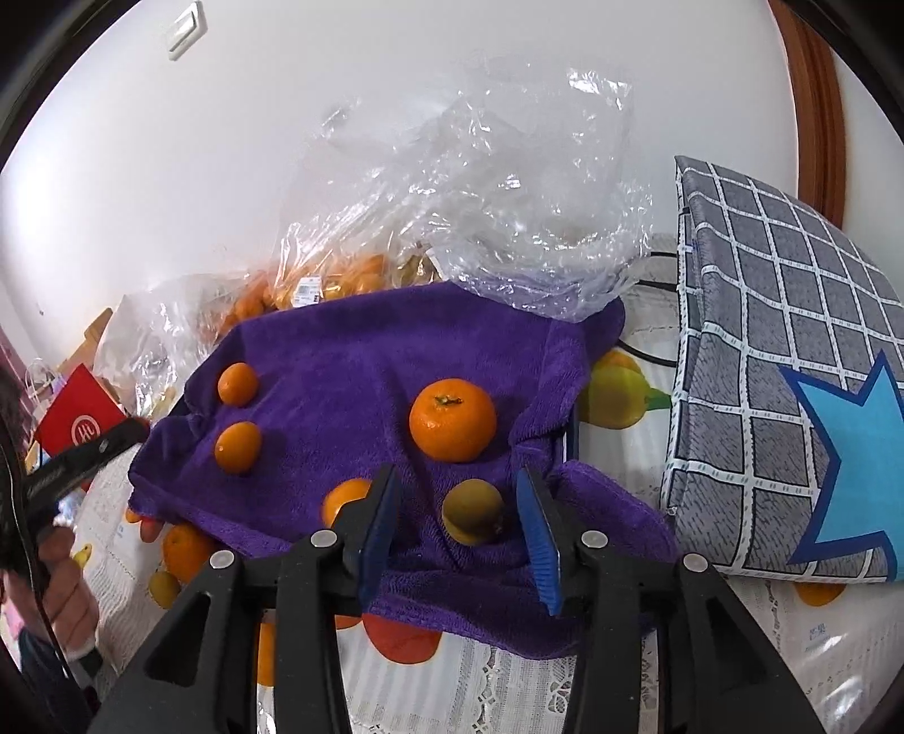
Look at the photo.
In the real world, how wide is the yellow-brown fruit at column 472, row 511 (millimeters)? 25
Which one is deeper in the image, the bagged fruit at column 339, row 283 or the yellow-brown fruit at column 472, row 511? bagged fruit
